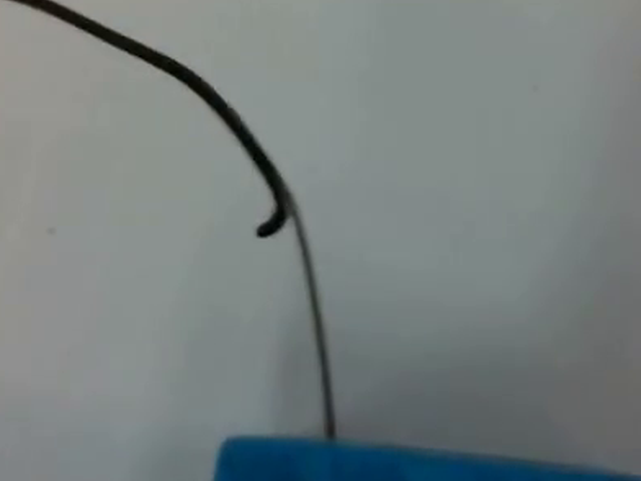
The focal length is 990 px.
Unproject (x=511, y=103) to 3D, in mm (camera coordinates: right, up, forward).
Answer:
(30, 22, 159)

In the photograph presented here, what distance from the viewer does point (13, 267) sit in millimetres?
164

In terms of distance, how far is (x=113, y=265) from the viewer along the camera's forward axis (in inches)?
6.39

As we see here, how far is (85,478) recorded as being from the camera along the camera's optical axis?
15.6cm

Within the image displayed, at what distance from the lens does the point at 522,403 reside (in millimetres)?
151

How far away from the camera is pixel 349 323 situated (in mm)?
156

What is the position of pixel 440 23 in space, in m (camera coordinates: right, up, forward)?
(0.019, 0.035, 0.163)

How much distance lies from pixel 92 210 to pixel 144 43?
0.029 meters

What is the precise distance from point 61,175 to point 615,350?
93mm

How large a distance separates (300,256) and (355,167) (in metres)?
0.017

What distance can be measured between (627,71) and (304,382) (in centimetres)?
7.0

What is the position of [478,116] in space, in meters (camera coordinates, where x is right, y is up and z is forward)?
(0.025, 0.020, 0.160)

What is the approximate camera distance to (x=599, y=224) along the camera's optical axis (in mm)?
154

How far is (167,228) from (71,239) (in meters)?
0.016

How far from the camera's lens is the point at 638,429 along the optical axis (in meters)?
0.148

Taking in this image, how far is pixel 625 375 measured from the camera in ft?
0.491

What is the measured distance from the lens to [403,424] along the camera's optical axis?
15.2 cm
